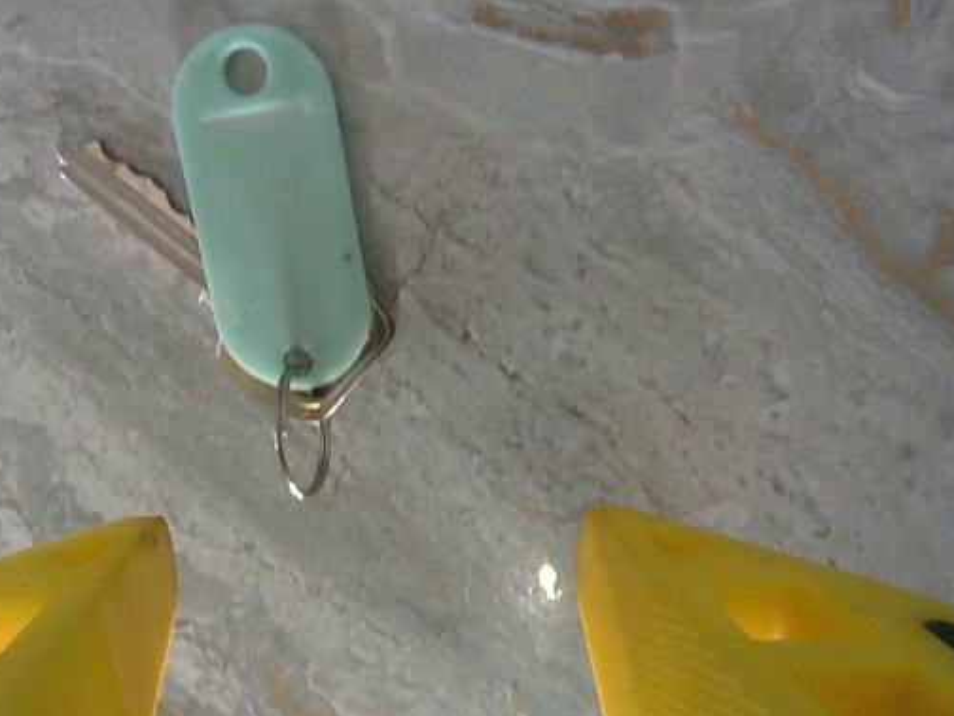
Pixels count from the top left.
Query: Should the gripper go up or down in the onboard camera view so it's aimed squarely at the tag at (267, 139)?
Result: up
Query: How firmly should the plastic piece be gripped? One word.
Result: Gently
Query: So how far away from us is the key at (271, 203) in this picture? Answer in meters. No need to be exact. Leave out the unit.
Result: 0.10
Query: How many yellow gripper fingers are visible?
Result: Two fingers
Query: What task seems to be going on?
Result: The gripper seems to be approaching a tagged key to pick it up.
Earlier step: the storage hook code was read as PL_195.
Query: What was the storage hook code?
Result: The storage hook code was PL_195.
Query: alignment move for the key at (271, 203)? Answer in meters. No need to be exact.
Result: left by 0.01, up by 0.04
